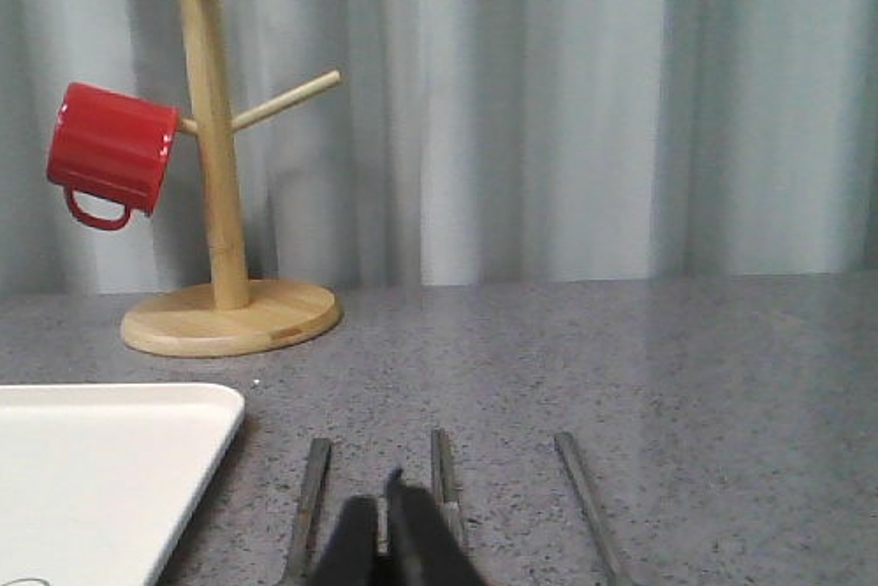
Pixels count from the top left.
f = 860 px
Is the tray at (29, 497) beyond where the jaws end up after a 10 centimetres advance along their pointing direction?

yes

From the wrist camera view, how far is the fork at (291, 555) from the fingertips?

21.5 centimetres

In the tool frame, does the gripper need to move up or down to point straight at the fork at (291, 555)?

down

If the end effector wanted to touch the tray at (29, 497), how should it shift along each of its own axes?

left by 15.3 centimetres / down by 13.3 centimetres / forward by 22.6 centimetres

